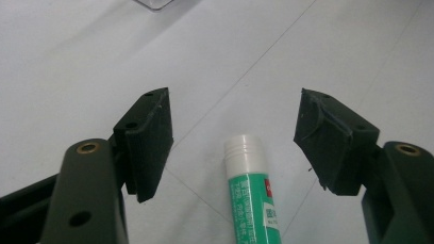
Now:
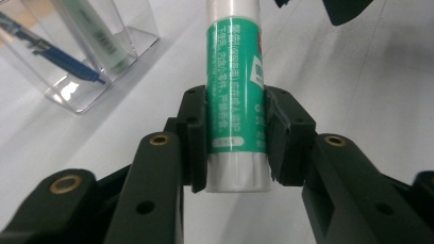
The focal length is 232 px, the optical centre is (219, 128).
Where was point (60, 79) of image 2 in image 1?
out of view
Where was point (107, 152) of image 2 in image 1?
[181, 43]
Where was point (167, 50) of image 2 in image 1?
out of view
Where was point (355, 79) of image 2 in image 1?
[406, 21]
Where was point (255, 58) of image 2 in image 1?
moved
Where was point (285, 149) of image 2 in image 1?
on the gripper
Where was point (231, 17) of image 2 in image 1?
moved
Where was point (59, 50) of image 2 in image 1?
out of view
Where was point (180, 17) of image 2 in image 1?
out of view
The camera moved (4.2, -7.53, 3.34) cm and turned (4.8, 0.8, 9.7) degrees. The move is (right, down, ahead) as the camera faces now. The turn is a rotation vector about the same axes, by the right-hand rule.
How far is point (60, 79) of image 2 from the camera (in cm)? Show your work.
Same point in image 1: out of view, so can't triangulate
Estimated depth ~ 18.5 cm
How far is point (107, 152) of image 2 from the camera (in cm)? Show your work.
Same point in image 1: (181, 43)
Lens distortion: small
Corrected for the turn = (181, 43) rotated by (-4.8, -0.8, -9.7) degrees = (167, 72)
Parallax in y = 72 - 152 = -80 px
Pixels from centre = 72 - 128 = -56 px
Depth = (focal length * move down - pixels from centre * move ahead) / parallax = (232 * (-7.53) - (-56) * 3.34) / (-80) = (-1746.96 - (-187.04)) / (-80) = -1559.92 / (-80) = 19.5 cm
